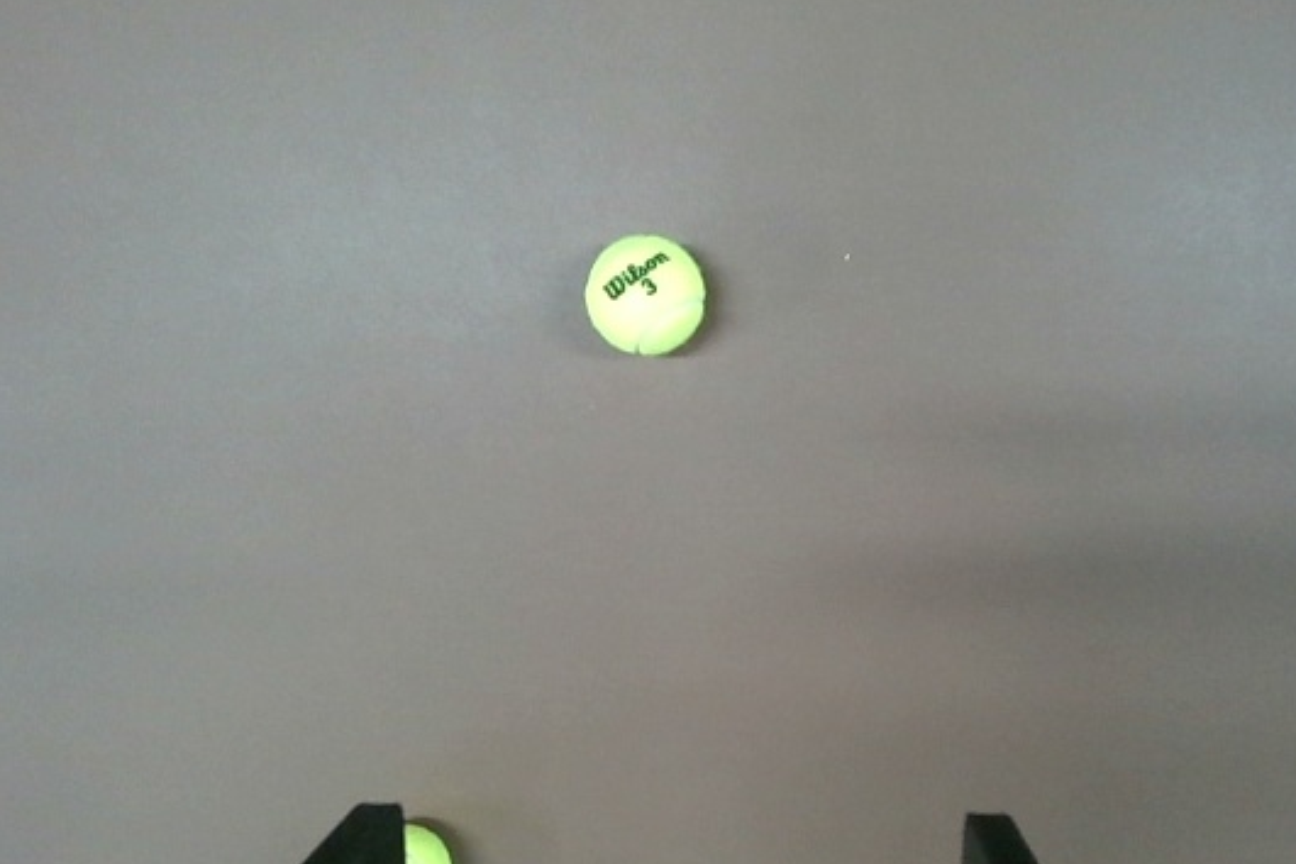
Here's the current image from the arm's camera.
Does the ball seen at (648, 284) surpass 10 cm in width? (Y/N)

N

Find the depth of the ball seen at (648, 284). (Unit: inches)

The depth is 20.7 in.

